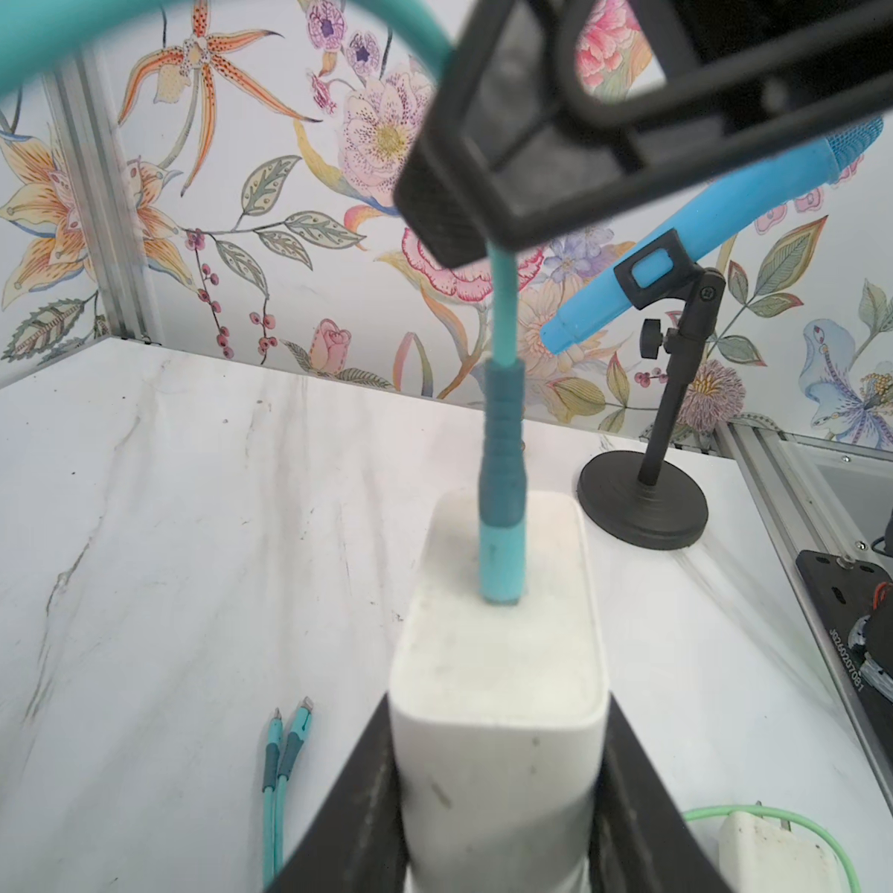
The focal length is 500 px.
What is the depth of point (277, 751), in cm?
24.2
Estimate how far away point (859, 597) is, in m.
0.374
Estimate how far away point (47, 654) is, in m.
0.269
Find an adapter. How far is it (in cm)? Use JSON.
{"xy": [501, 656], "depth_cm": 7.2}
